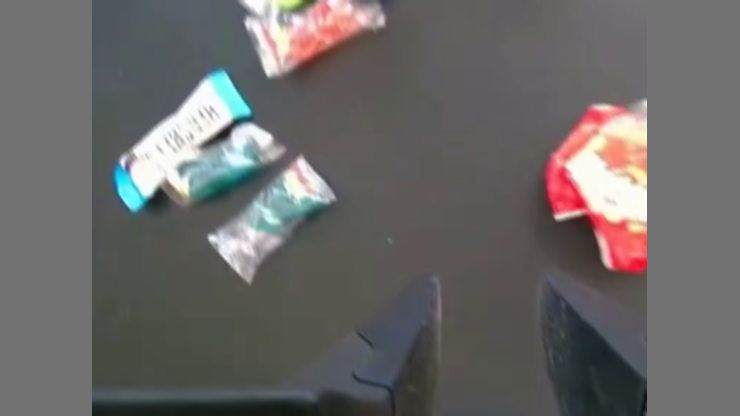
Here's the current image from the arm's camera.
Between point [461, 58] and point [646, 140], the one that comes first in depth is point [646, 140].
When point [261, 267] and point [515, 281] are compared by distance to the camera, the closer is point [515, 281].
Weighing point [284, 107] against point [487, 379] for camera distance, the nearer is point [487, 379].
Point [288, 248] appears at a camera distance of 28.2 centimeters.
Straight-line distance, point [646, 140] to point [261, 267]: 22.3 centimeters.
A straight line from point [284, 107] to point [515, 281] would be 17.1 centimeters long.
